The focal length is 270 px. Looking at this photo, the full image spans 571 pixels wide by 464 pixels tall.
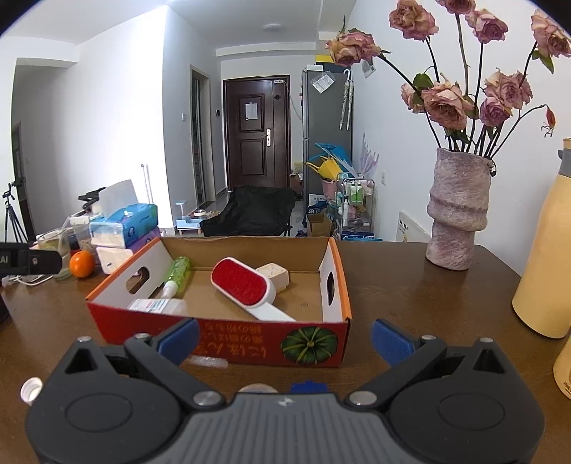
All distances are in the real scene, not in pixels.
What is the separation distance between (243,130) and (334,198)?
8.916 ft

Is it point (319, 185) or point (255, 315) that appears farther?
point (319, 185)

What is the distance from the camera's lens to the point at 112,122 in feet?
7.239

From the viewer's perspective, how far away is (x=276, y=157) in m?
4.473

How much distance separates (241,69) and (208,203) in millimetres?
2486

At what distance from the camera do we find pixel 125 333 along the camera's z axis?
28.3 centimetres

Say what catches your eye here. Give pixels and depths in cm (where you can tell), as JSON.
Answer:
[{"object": "flat white packet", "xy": [156, 306], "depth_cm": 31.2}, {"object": "small cream block", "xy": [274, 273]}, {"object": "white handle", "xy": [271, 312], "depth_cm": 33.8}, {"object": "orange-rimmed cardboard box", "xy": [221, 342], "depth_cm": 27.1}, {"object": "green spray bottle", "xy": [176, 272], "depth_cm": 42.3}, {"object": "yellow flask", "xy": [547, 250]}]

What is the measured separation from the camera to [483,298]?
0.381 metres

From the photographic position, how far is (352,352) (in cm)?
30.2

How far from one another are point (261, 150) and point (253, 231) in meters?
3.263

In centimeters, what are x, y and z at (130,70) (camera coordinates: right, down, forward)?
(-168.7, -202.0, 195.0)

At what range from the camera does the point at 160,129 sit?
228.4 cm

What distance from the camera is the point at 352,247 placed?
0.581 metres

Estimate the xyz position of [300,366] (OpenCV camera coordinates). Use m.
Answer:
(0.015, 0.122, 0.282)

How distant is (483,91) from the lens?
0.286 meters

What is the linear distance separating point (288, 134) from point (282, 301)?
446.3 cm

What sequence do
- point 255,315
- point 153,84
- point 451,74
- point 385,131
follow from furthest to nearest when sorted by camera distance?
point 153,84 > point 385,131 > point 451,74 > point 255,315

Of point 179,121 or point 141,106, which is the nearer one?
point 141,106
